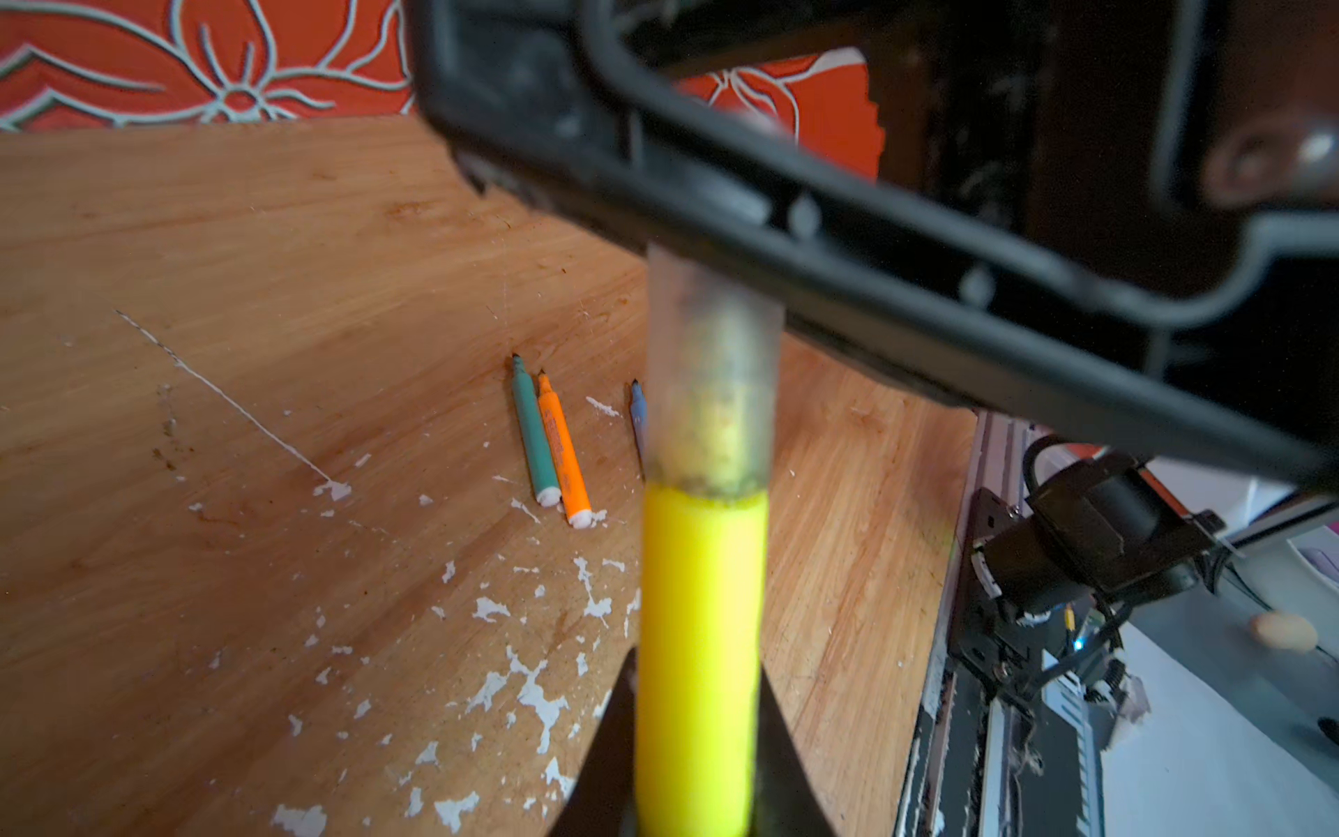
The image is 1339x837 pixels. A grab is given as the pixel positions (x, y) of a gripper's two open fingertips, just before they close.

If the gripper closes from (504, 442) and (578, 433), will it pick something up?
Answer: Yes

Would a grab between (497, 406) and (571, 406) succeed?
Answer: Yes

